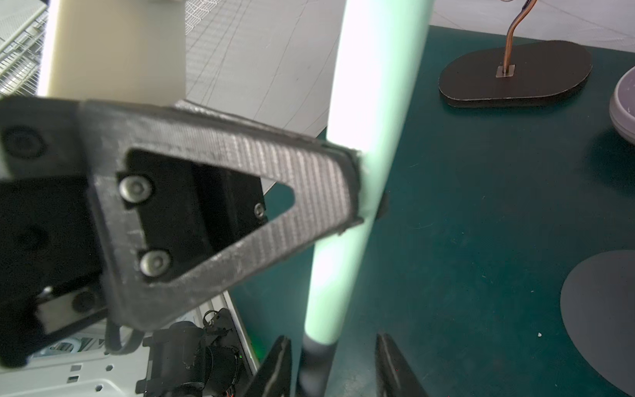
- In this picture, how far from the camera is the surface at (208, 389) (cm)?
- About 37.2 cm
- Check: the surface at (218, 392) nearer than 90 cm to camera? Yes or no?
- Yes
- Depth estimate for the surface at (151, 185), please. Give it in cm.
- About 8.0 cm
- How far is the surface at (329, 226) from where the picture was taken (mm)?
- About 68 mm
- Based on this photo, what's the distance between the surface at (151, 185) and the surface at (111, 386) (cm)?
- About 32.6 cm
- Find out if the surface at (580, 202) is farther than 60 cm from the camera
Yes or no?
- No
